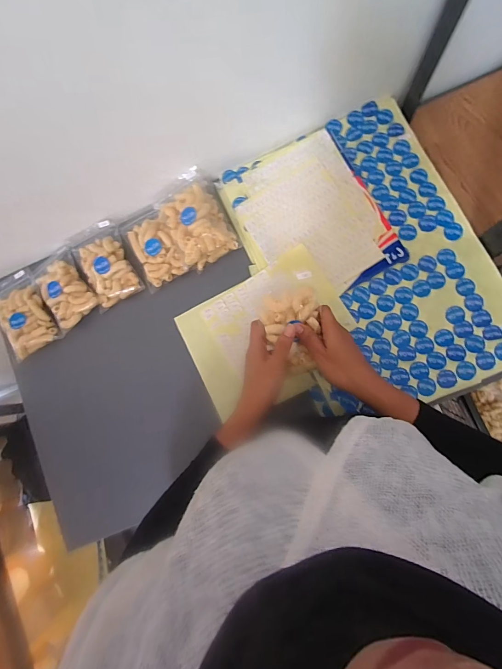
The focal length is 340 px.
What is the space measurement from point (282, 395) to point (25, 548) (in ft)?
4.074

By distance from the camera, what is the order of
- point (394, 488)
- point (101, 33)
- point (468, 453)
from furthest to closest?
1. point (101, 33)
2. point (468, 453)
3. point (394, 488)

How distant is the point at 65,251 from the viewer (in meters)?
0.598

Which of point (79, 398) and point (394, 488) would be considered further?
point (79, 398)

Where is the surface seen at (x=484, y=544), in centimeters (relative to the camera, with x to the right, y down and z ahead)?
(15.0, 13.5, 21.9)

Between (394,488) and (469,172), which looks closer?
(394,488)

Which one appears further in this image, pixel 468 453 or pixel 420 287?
pixel 420 287

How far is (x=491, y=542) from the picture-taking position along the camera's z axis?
21.9 cm

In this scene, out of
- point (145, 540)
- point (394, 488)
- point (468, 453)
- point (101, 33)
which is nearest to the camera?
point (394, 488)

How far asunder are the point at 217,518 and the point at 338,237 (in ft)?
1.473

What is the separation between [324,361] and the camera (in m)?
0.427

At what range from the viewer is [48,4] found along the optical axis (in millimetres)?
479

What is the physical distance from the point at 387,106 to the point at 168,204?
0.398 meters

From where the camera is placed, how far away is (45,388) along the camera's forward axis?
590 mm

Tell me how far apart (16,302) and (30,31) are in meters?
0.400

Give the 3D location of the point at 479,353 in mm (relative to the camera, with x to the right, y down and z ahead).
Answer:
(343, 29, 512)

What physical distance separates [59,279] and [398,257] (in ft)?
1.842

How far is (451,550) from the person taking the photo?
0.710 feet

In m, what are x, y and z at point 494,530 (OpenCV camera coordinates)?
(0.163, 0.131, 0.228)

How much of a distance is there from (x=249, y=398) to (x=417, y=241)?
37.1 cm

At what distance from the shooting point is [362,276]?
1.786 ft

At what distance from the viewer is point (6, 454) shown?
4.218 feet

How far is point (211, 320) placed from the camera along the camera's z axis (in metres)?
0.567
